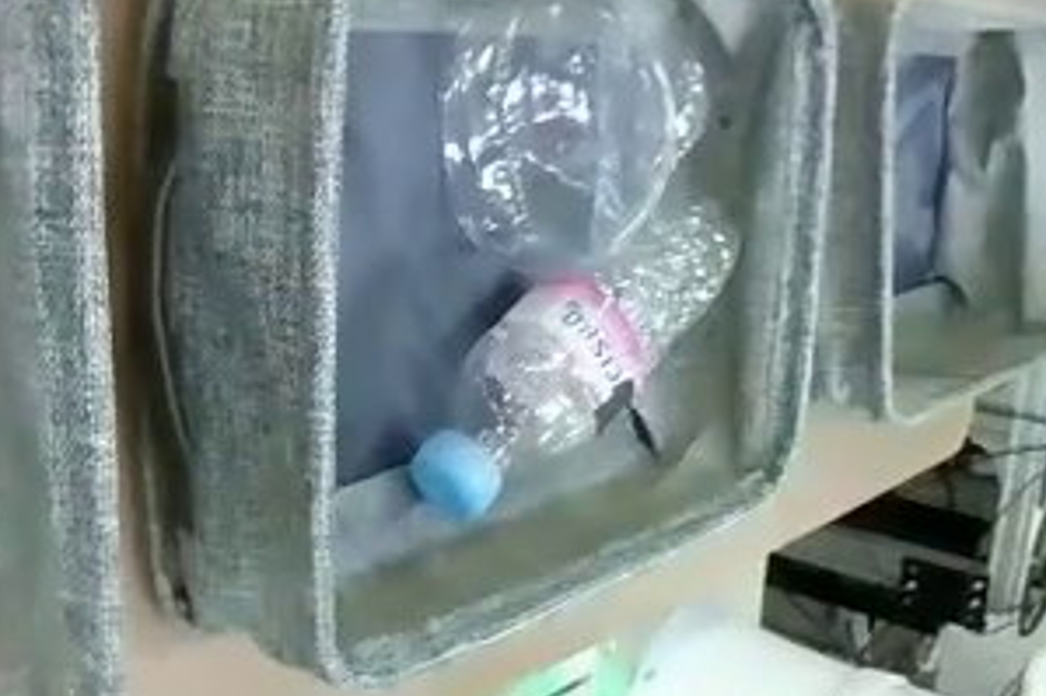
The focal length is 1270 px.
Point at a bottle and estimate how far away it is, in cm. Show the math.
Location: (564, 361)
Edge pixels: (518, 303), (620, 404)
Apparent span = sqrt((620 - 518)^2 + (404 - 303)^2) = 144 px
Real span ≈ 5.2 cm
Depth = focal length * real span / apparent span = 1270 * 5.2 / 144 = 45.9 cm
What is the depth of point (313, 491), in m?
0.323
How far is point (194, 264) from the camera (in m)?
0.329
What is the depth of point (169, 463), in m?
0.365
